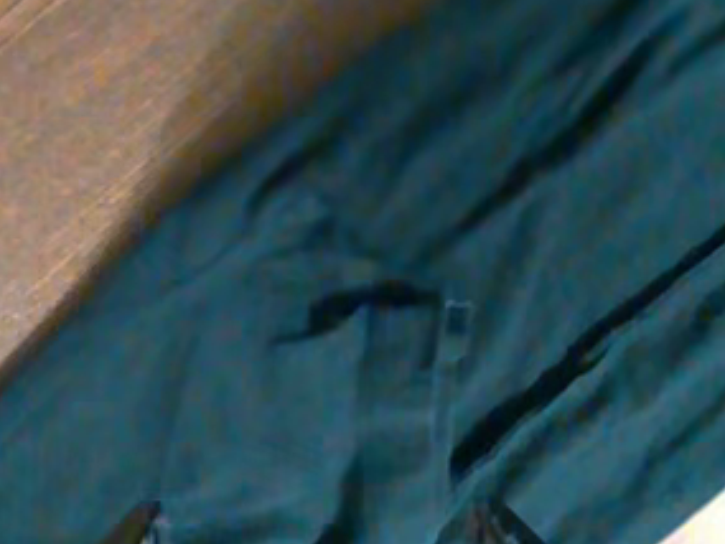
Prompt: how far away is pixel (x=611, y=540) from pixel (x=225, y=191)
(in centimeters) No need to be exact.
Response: 21

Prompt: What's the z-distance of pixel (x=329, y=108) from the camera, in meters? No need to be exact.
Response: 0.27

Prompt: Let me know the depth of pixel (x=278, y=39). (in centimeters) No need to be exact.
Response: 27

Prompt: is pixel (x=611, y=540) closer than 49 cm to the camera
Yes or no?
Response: yes

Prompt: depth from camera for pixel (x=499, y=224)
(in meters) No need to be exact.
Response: 0.30

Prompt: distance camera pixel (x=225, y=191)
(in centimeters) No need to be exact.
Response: 27

